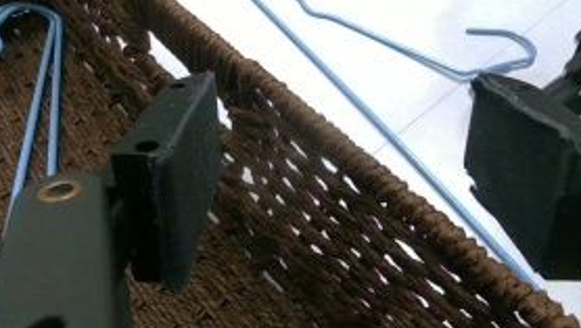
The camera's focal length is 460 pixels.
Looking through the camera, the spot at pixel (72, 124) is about 289 millimeters away.
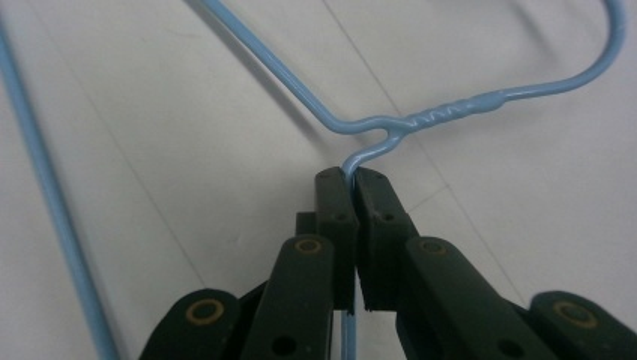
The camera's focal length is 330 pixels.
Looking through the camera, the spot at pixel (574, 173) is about 124 millimeters away.
